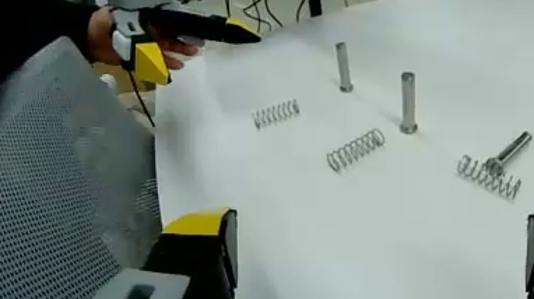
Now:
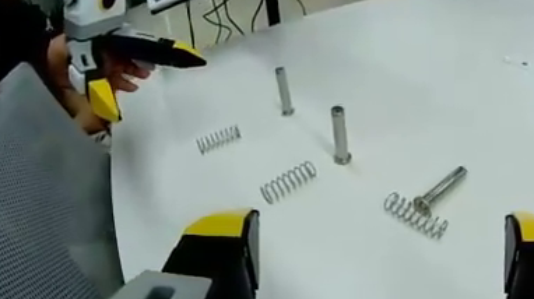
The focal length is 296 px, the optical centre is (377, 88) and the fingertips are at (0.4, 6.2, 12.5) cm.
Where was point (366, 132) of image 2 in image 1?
[430, 103]
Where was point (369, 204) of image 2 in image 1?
[439, 169]
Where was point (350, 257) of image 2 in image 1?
[426, 220]
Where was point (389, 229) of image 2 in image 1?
[461, 191]
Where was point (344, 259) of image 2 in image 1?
[420, 221]
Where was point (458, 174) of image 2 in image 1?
[525, 138]
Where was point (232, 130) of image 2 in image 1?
[291, 105]
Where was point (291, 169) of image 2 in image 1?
[358, 137]
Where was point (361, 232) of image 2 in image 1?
[435, 195]
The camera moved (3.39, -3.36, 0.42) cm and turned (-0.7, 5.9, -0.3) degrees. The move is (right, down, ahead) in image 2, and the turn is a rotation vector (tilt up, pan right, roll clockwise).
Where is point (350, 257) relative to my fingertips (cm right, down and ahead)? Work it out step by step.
In image 1: (426, 220)
Lens distortion: too large to triangulate
Estimated depth: about 18.9 cm
Right of the camera: about -2.0 cm
Down from the camera: about 12.3 cm
Offset = (right, down, depth) - fingertips = (-2.0, 12.3, 18.9) - (0.4, 6.2, 12.5) = (-2.4, 6.1, 6.4) cm
Between the fingers? no
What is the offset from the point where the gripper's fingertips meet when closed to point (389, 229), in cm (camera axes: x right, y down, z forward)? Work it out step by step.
In image 1: (461, 191)
Lens distortion: too large to triangulate
Estimated depth: about 21.1 cm
Right of the camera: about 0.9 cm
Down from the camera: about 11.0 cm
Offset = (right, down, depth) - fingertips = (0.9, 11.0, 21.1) - (0.4, 6.2, 12.5) = (0.5, 4.8, 8.6) cm
Between the fingers? no
